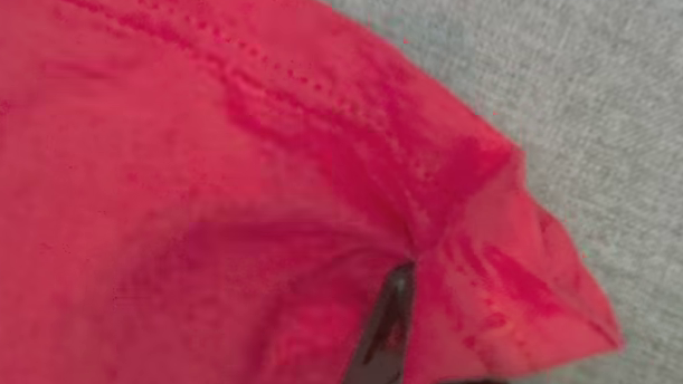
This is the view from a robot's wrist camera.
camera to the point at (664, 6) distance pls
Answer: about 72 mm
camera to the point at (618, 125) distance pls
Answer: about 74 mm
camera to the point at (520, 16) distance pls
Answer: about 75 mm
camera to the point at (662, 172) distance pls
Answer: about 73 mm
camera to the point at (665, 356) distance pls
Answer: about 75 mm
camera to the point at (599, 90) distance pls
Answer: about 74 mm
